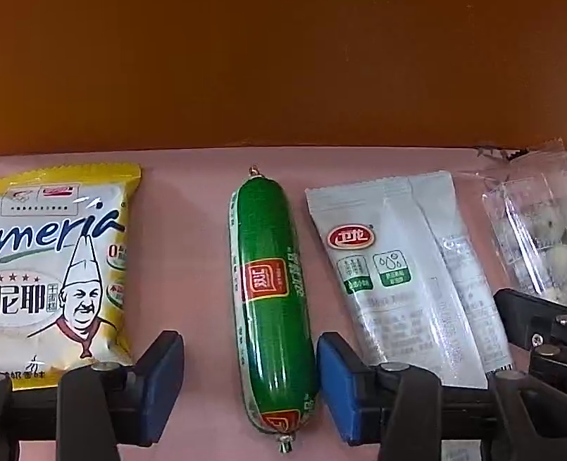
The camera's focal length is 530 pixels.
Camera distance of the pink mat seen at (192, 243)?
A: 333 mm B: 181 mm
B
What's the camera's distance to the spot at (105, 294)?
A: 148 mm B: 100 mm C: 68 mm D: 46 mm
A
is the yellow biscuit packet seen at (44, 272) further away than 300 mm from cam
A: No B: Yes
A
Compared to the green sausage seen at (273, 307), how much farther from the lens is the spot at (411, 297)?
A: 176 mm B: 94 mm C: 51 mm D: 27 mm
D
Tell me the distance between the orange box seen at (248, 17) and the pink mat seen at (192, 243).
A: 79 mm B: 173 mm
A
